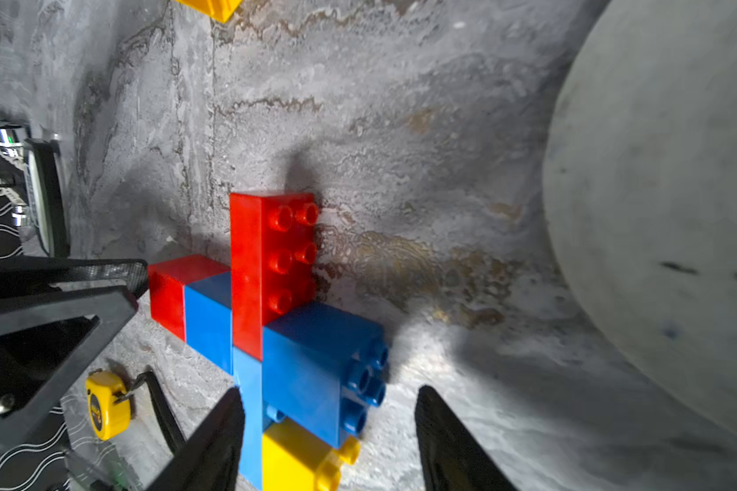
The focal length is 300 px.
The vertical direction in the picture that takes the blue brick seen at 325,351 to the yellow brick seen at 302,462 is down.
The gripper lines up with the yellow brick seen at 302,462 by moving to the left.
